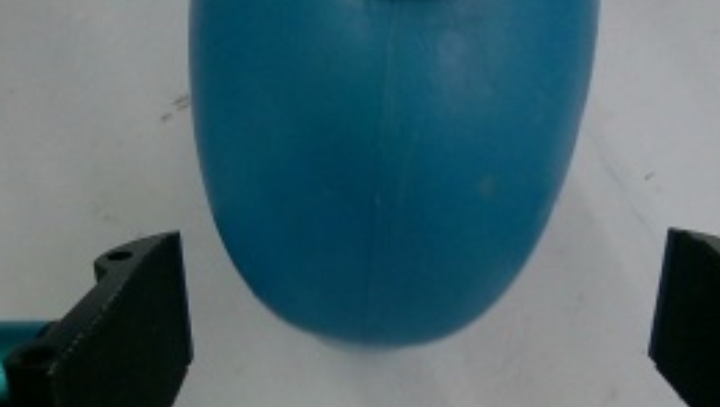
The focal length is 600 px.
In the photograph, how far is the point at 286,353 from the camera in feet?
0.720

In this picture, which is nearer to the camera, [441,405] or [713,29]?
[441,405]

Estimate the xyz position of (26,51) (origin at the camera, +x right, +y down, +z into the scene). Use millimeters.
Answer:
(-138, -63, 249)

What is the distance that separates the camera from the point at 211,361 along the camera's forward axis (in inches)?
8.61

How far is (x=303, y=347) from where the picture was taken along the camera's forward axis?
8.66 inches

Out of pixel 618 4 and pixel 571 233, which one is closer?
pixel 571 233

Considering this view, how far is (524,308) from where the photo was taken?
0.736 ft

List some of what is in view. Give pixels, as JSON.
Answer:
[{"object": "bottle", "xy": [394, 114]}]

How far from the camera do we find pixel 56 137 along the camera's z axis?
0.240 meters

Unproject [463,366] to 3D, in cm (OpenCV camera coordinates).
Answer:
(3.8, 6.0, 21.9)

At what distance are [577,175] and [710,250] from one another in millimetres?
153

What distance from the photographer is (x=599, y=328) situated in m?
0.223

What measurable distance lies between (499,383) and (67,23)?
0.226 m

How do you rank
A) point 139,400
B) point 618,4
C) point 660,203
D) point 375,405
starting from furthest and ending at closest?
point 618,4, point 660,203, point 375,405, point 139,400

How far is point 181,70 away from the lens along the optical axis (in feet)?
0.812

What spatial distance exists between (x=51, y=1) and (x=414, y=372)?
213 millimetres

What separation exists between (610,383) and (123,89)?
0.723 feet

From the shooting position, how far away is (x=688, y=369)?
94 millimetres
